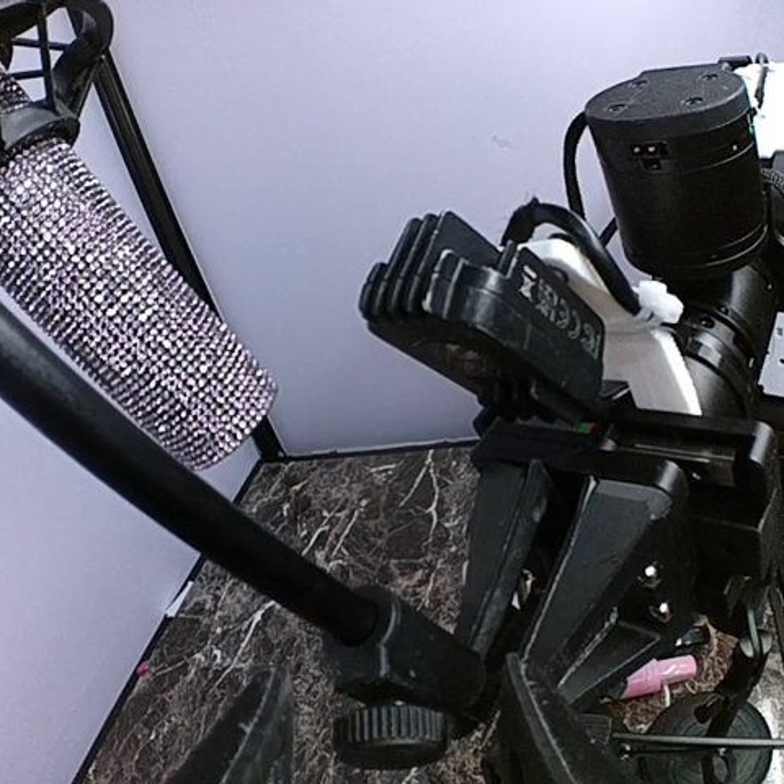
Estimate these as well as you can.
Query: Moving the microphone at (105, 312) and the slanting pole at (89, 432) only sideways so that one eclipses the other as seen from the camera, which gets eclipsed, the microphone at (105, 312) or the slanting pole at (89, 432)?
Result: The microphone.
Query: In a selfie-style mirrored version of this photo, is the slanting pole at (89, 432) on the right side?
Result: Yes.
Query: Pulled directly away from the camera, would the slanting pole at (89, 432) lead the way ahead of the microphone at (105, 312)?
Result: No.
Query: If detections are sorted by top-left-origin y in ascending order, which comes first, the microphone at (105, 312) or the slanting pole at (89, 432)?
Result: The microphone.
